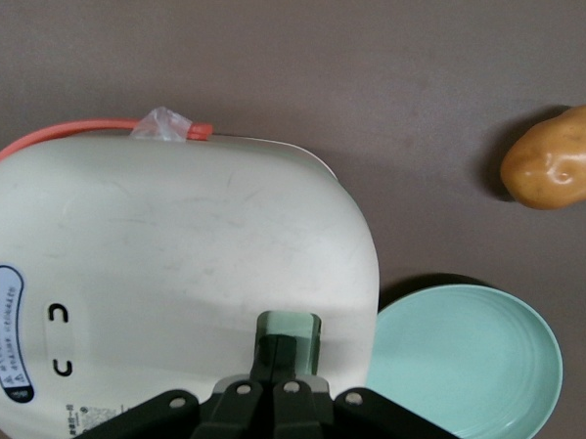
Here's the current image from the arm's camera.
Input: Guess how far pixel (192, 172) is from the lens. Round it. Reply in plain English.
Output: The distance from the camera to pixel (192, 172) is 15 centimetres.
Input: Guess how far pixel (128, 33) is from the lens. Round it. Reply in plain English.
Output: The distance from the camera to pixel (128, 33) is 30 centimetres.
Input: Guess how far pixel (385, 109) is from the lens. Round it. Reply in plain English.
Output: The distance from the camera to pixel (385, 109) is 31 centimetres.
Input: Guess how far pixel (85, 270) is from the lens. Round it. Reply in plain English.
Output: The distance from the camera to pixel (85, 270) is 15 centimetres.
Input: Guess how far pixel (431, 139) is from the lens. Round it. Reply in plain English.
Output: The distance from the camera to pixel (431, 139) is 31 centimetres.
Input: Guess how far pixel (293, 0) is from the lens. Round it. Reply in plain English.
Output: The distance from the camera to pixel (293, 0) is 29 centimetres.
